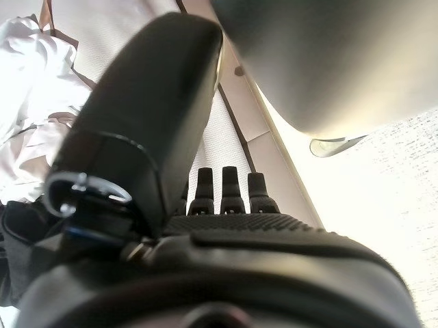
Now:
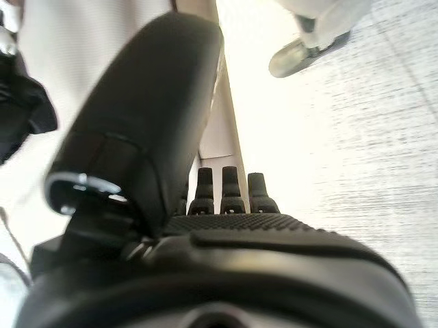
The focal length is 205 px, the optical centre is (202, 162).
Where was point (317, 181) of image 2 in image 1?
[434, 248]
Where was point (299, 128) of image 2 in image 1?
[384, 186]
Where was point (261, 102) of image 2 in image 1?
[323, 165]
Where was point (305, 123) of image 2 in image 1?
[390, 179]
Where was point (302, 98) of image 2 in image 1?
[375, 152]
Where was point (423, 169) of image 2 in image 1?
out of view
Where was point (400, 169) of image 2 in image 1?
out of view
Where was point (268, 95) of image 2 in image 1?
[330, 157]
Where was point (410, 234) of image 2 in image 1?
out of view
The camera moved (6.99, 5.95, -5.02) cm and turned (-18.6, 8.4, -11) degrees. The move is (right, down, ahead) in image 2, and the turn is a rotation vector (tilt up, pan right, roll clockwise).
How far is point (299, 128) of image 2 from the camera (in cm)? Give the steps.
Match in image 1: (384, 186)
Lens distortion: small
With the camera's turn undone = (384, 186) rotated by (18.6, -8.4, 11) degrees = (334, 148)
Parallax in x = 334 − 299 = 35 px
Pixels from centre = 334 − 202 = 132 px
Depth = (focal length × move right − pixels from centre × move ahead) / parallax = (205 × 6.99 − 132 × (-5.02)) / 35 = (1432.95 − (-662.64)) / 35 = 2095.59 / 35 = 59.9 cm
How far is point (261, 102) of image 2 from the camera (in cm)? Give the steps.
Match in image 1: (323, 165)
Lens distortion: small
With the camera's turn undone = (323, 165) rotated by (18.6, -8.4, 11) degrees = (292, 119)
Parallax in x = 292 − 261 = 31 px
Pixels from centre = 292 − 202 = 90 px
Depth = (focal length × move right − pixels from centre × move ahead) / parallax = (205 × 6.99 − 90 × (-5.02)) / 31 = (1432.95 − (-451.8)) / 31 = 1884.75 / 31 = 60.8 cm
